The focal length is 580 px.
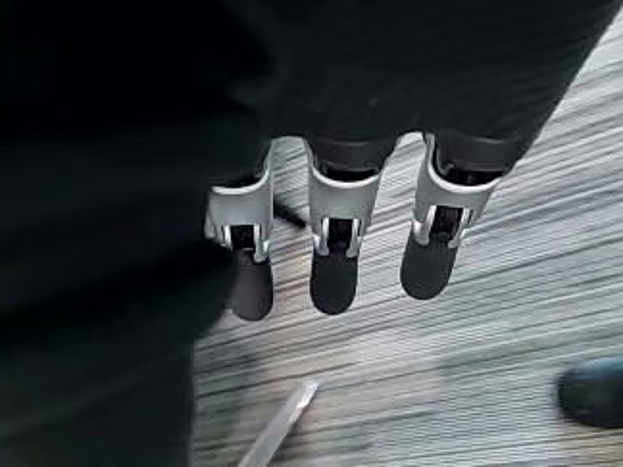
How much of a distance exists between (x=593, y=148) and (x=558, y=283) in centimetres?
13.4

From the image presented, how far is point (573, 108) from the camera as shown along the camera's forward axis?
615 millimetres

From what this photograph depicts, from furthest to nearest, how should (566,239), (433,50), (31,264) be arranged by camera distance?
(566,239), (433,50), (31,264)

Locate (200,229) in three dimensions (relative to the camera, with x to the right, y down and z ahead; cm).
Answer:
(-1.2, 0.0, 6.3)

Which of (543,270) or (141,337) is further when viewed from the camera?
(543,270)

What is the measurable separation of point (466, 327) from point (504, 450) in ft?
0.44

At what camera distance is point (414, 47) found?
0.221 feet

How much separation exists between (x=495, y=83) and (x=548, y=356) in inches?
22.05

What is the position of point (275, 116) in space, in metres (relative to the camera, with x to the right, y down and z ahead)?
(-0.004, -0.013, 0.070)

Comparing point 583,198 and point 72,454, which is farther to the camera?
point 583,198

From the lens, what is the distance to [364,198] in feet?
0.47

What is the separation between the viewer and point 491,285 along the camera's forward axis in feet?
2.02

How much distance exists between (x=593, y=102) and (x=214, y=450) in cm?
59.2

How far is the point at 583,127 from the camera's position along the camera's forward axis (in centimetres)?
60.6

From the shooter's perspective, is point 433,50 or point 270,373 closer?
point 433,50

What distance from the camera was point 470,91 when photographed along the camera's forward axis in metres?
0.08

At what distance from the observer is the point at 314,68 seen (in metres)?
0.07

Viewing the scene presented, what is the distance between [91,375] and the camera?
52mm

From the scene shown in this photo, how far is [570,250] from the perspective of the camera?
0.59 metres

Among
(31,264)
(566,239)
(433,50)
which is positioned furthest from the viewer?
(566,239)

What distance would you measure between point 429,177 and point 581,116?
537mm

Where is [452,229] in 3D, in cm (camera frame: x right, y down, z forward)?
(3.7, -0.1, 15.5)
